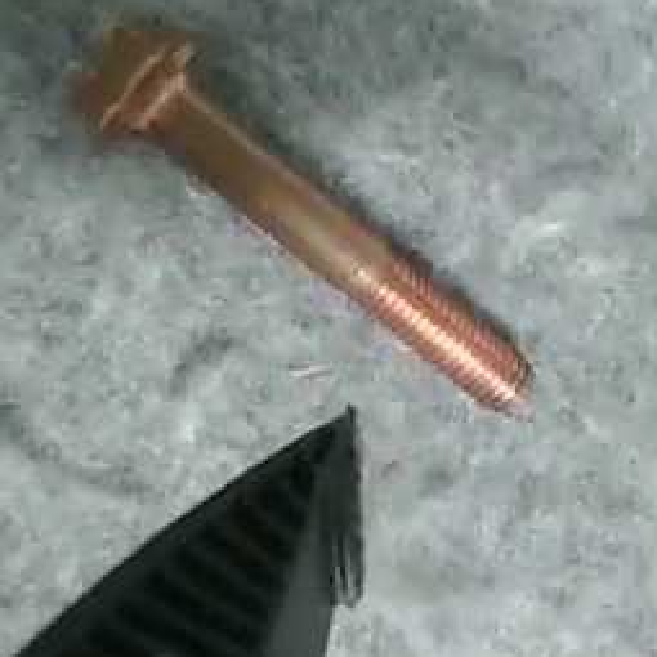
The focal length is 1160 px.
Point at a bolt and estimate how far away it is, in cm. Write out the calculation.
Position in the image: (300, 215)
Edge pixels: (95, 46), (521, 350)
Apparent size = sqrt((521 - 95)^2 + (350 - 46)^2) = 523 px
Real size ≈ 7.6 cm
Depth = focal length * real size / apparent size = 1160 * 7.6 / 523 = 16.9 cm
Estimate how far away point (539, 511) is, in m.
0.180
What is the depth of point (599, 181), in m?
0.179
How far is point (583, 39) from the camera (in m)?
0.178
